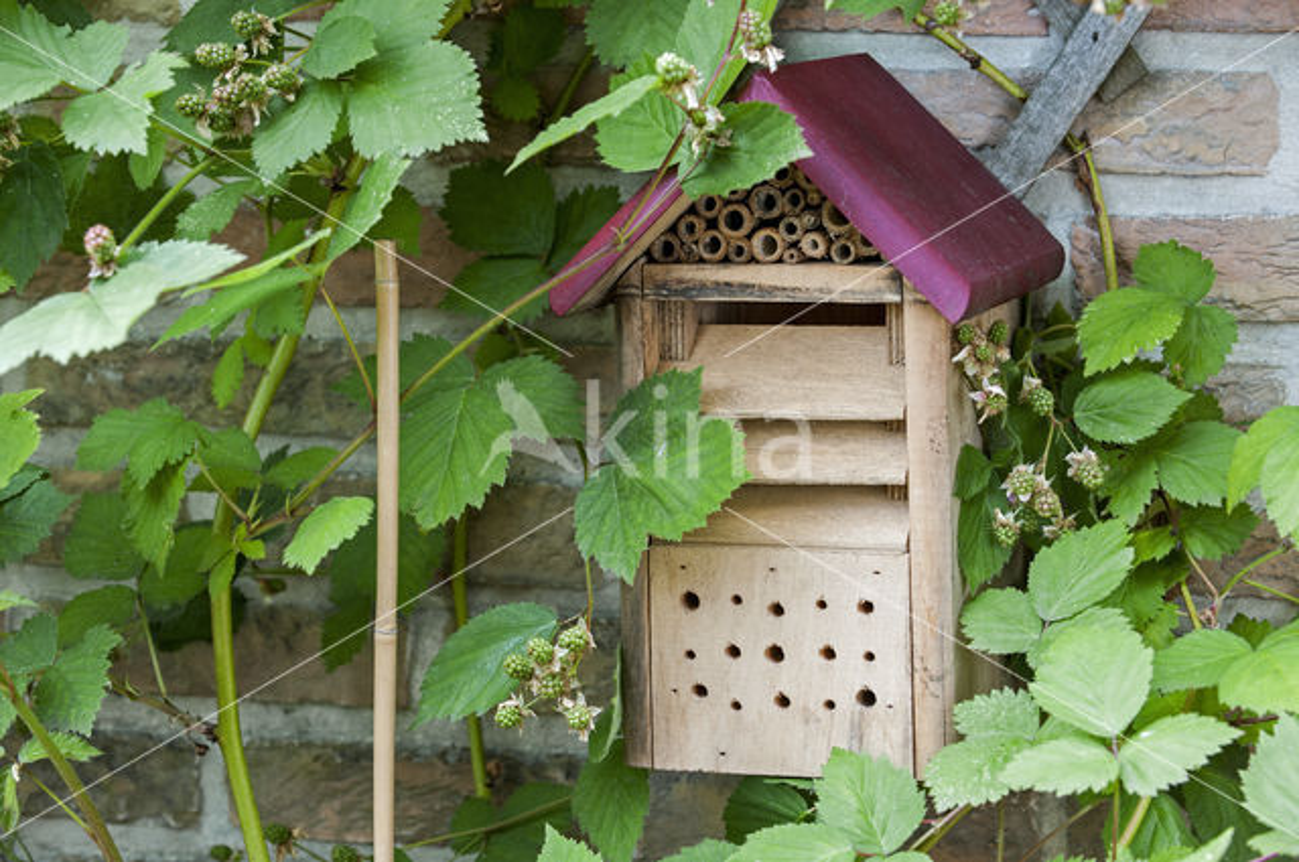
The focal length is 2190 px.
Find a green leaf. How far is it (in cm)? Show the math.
Position in the image: (656, 473)
Edges: (601, 564), (699, 372)
Apparent size = sqrt((699 - 601)**2 + (564 - 372)**2) = 216 px
Actual size ~ 8.3 cm
Distance from the camera = focal length * actual size / apparent size = 2190 * 8.3 / 216 = 84.2 cm
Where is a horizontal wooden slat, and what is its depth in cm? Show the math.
Position in the image: (774, 282)
Edges: (642, 282), (900, 284)
Apparent size = sqrt((900 - 642)**2 + (284 - 282)**2) = 258 px
Actual size ~ 10.0 cm
Distance from the camera = focal length * actual size / apparent size = 2190 * 10.0 / 258 = 84.9 cm
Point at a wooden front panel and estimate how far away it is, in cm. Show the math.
Position in the image: (776, 658)
Edges: (650, 658), (910, 658)
Apparent size = 910 - 650 = 260 px
Actual size ~ 10.4 cm
Distance from the camera = focal length * actual size / apparent size = 2190 * 10.4 / 260 = 87.6 cm
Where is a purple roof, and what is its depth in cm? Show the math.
Position in the image: (879, 193)
Edges: (636, 193), (1054, 238)
Apparent size = sqrt((1054 - 636)**2 + (238 - 193)**2) = 420 px
Actual size ~ 16.3 cm
Distance from the camera = focal length * actual size / apparent size = 2190 * 16.3 / 420 = 85.0 cm
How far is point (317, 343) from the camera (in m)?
1.04
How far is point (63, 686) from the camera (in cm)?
87.5
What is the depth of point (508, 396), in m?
0.88
